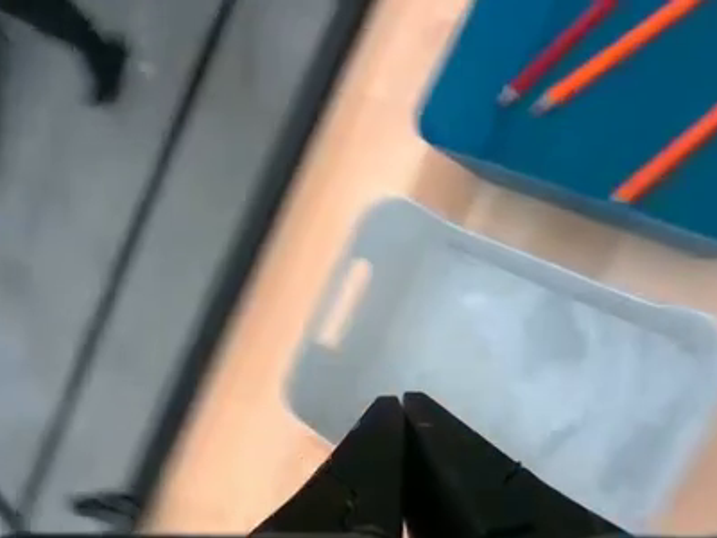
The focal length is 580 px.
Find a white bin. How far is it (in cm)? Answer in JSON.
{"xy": [511, 361], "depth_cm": 34.9}
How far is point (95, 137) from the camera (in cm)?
204.0
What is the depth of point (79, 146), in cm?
208.4
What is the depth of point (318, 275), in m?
0.436
